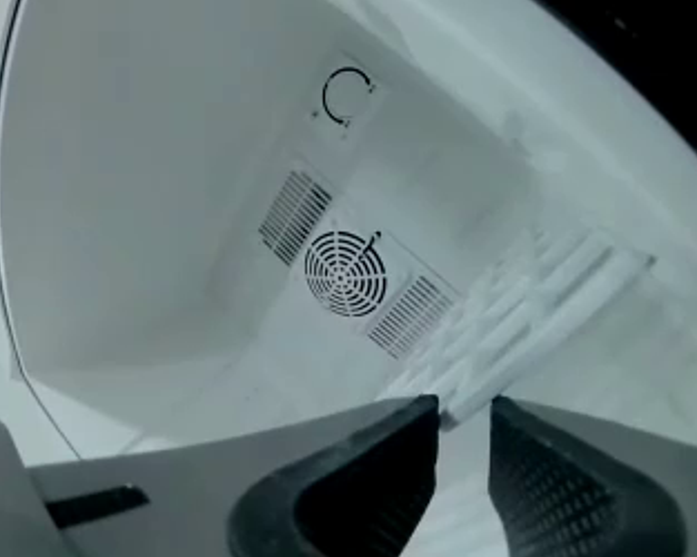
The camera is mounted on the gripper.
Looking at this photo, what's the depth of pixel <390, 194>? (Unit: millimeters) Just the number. 255
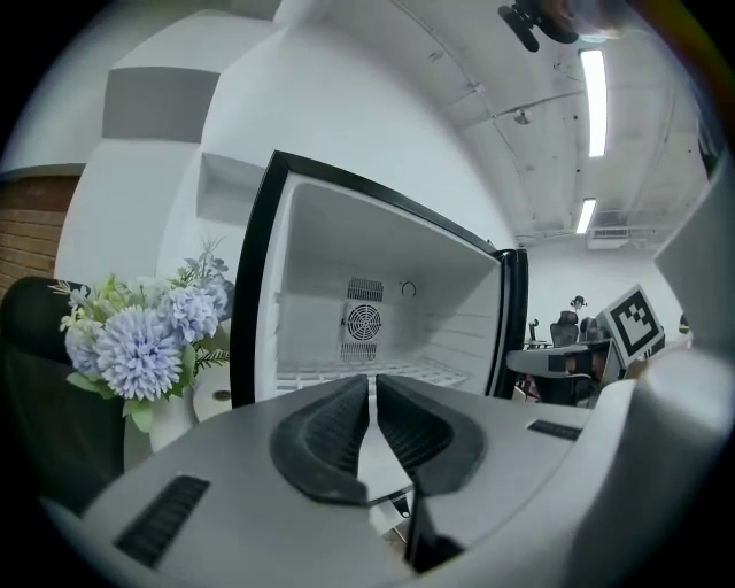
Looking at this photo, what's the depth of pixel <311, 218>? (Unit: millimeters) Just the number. 194
